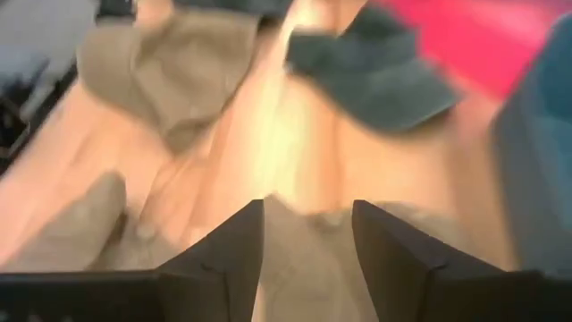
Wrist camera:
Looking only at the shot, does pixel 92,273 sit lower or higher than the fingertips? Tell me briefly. Pixel 92,273 is lower in the shot.
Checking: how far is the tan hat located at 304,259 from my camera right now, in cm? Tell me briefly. Looks like 23.3 cm.
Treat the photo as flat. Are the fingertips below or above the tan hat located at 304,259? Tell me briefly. In the photo, the fingertips are above the tan hat located at 304,259.
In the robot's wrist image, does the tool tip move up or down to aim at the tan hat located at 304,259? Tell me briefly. Down.
